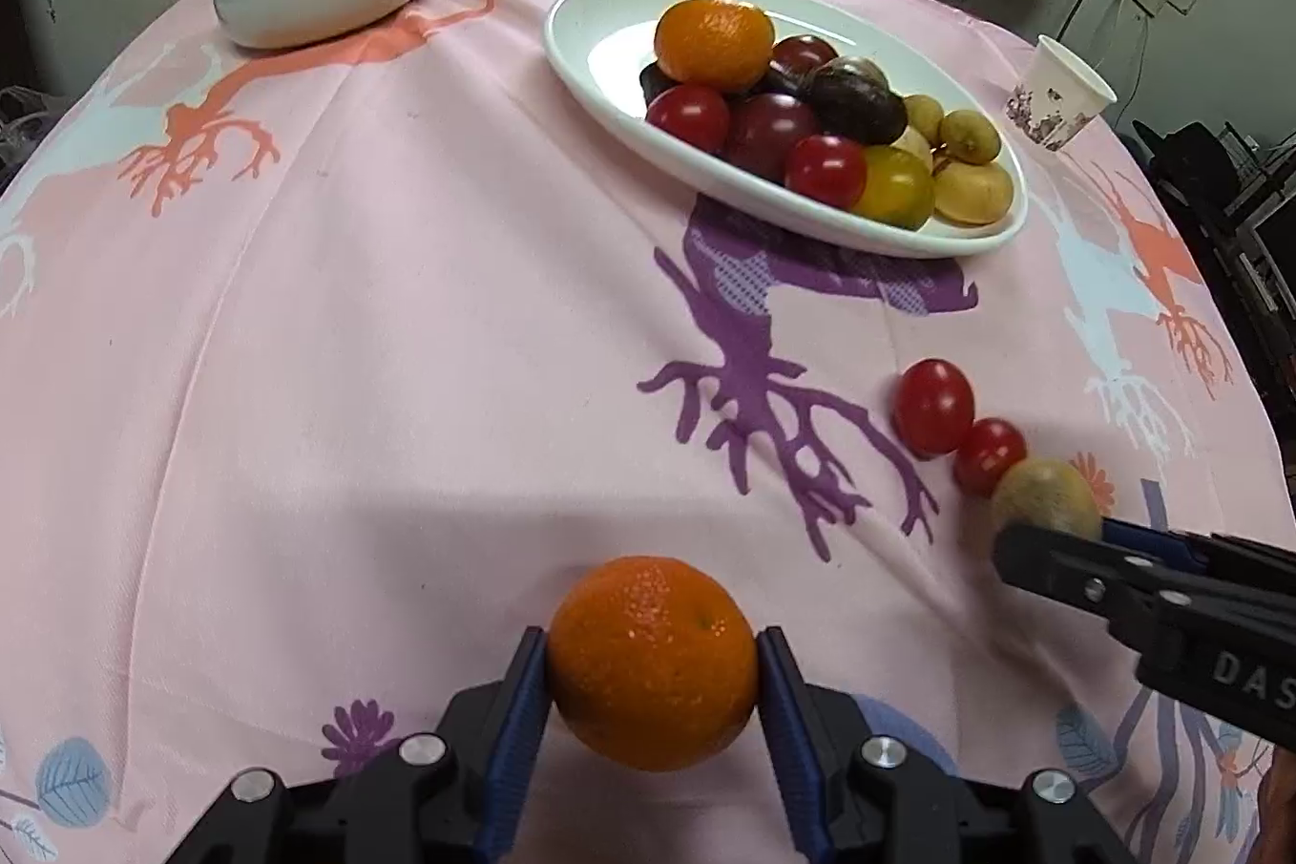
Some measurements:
Which side is the pink printed cloth located at 308,360 on compared to the white plate located at 600,29 in the image, right or left?
left
Is the pink printed cloth located at 308,360 to the left or right of the orange located at 653,649 in the image?
left
Without touching the camera, which way should the paper cup be moved sideways so that it's centred horizontally in the frame?
left
In screen terms, is the orange located at 653,649 up or down from the paper cup?
down
The orange located at 653,649 is the goal; which way does the white plate located at 600,29 move relative to the camera: farther or closer?
closer
Is the orange located at 653,649 less than 24mm wide? Write 1 for yes and 0 for no.
0
Relative to where the orange located at 653,649 is in the frame, is the white plate located at 600,29 up or down?
up
